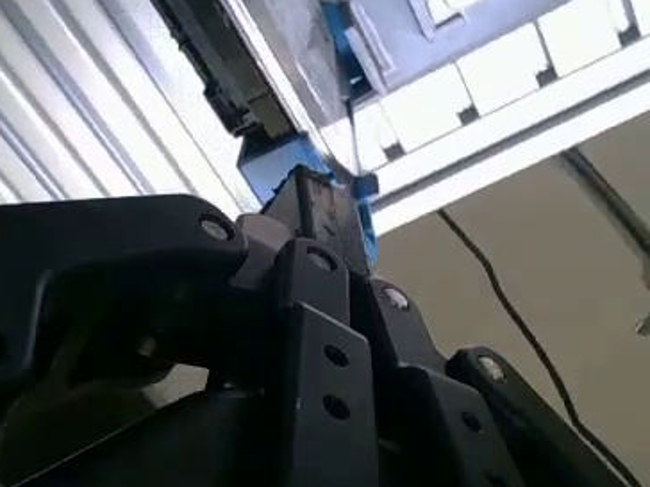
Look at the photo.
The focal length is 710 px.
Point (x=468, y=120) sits 35 cm from the camera.
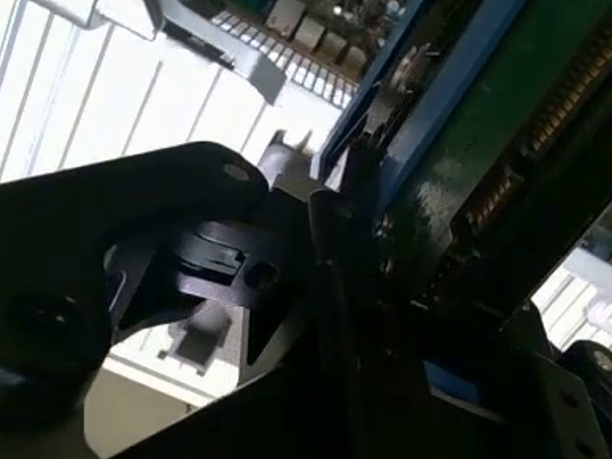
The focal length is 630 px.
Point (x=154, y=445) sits 7 cm from the camera.
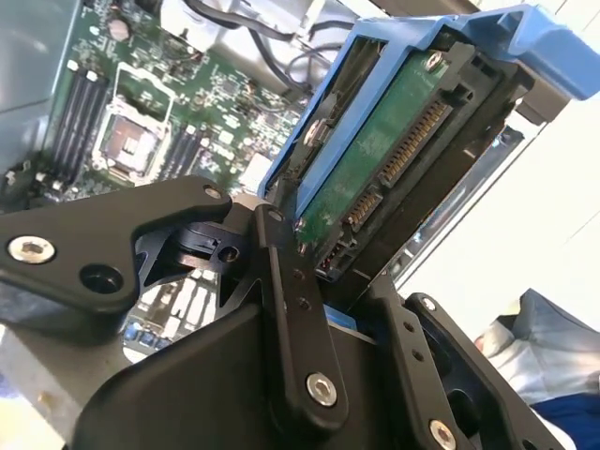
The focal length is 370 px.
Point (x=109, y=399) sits 5 cm from the camera.
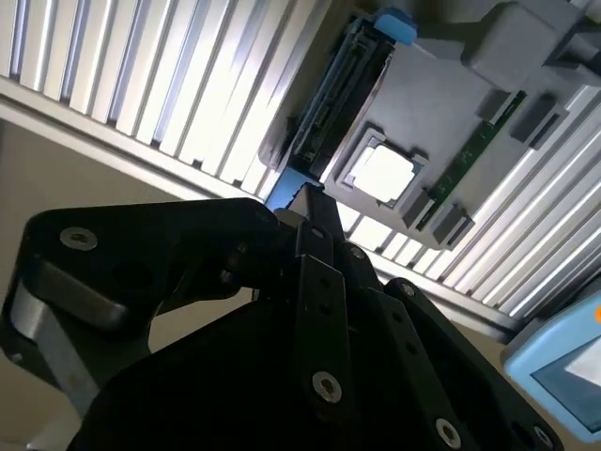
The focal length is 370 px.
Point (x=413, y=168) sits 33 cm from the camera.
